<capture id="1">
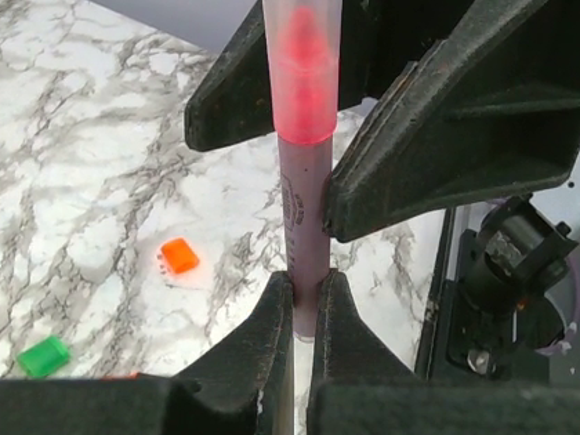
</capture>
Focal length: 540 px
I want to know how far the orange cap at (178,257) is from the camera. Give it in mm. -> Approx. 543 mm.
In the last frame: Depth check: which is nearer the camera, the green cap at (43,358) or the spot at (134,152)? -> The green cap at (43,358).
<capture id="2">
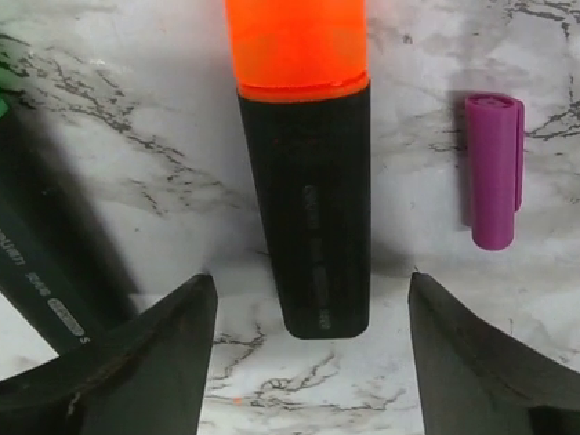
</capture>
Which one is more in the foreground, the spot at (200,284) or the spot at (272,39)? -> The spot at (272,39).
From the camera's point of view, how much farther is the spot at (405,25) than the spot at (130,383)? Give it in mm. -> Approx. 25 mm.
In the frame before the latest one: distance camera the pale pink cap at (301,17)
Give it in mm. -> Approx. 86 mm.
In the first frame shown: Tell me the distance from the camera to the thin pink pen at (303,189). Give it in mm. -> Approx. 117 mm.
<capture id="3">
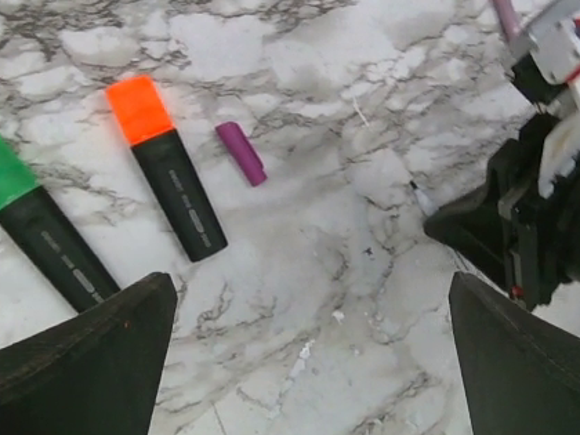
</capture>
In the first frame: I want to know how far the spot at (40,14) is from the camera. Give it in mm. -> Approx. 780 mm.
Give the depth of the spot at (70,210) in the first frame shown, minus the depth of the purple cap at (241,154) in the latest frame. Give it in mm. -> 236 mm.
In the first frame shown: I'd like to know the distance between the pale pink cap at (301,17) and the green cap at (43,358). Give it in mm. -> Approx. 431 mm.
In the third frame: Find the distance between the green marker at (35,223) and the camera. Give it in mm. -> Approx. 283 mm.
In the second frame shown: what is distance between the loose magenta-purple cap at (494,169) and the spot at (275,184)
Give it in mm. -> Approx. 52 mm.
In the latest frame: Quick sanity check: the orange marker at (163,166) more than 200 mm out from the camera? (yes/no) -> Yes.
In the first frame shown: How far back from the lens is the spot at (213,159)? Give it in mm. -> Approx. 661 mm.
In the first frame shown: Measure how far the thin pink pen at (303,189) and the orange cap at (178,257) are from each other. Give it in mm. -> Approx. 443 mm.
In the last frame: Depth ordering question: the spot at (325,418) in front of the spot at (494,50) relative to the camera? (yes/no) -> Yes.
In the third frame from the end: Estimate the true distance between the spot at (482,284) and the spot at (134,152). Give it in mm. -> Approx. 416 mm.
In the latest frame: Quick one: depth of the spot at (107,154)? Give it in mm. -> Approx. 310 mm.
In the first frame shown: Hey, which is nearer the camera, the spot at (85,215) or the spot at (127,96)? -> The spot at (85,215).
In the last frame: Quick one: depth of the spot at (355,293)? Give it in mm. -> Approx. 356 mm.
